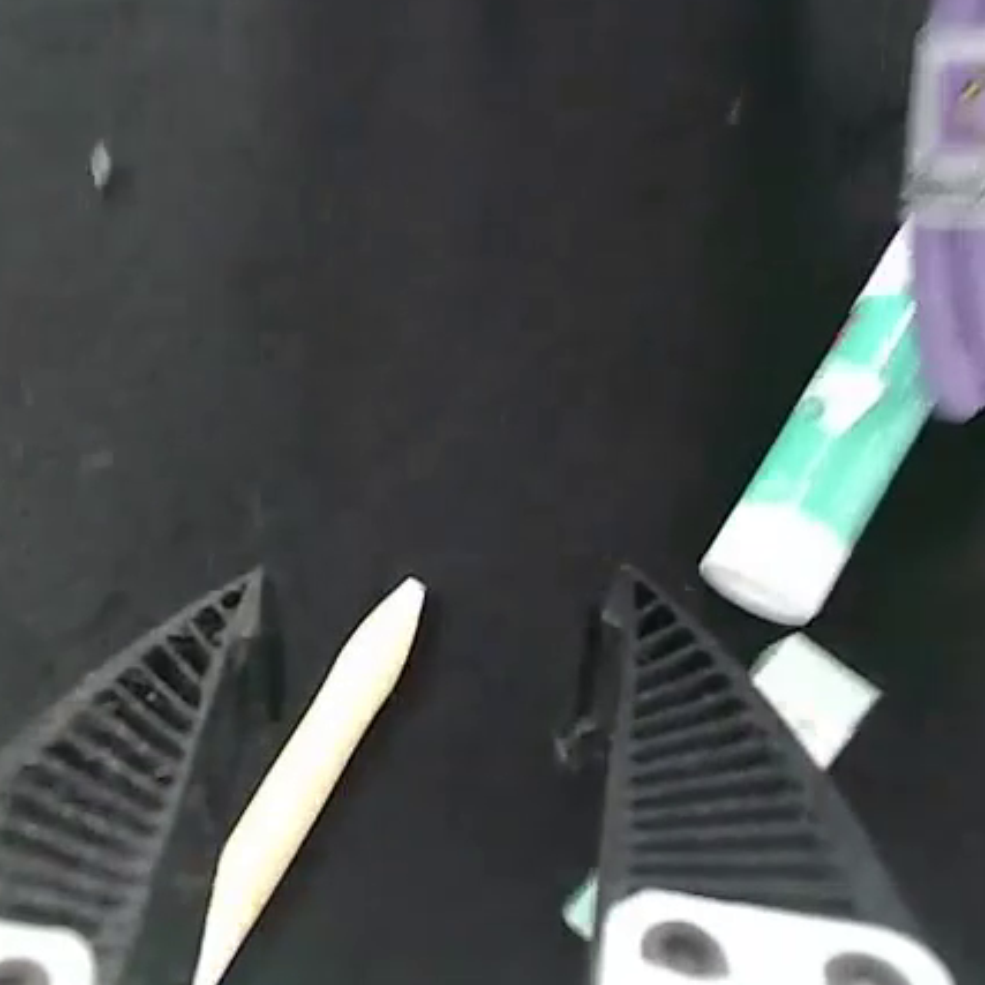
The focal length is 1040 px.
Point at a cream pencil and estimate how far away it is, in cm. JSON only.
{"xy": [305, 783], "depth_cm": 18.5}
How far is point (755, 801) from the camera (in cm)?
9.1
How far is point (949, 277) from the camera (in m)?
0.16
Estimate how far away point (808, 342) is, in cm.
20.3
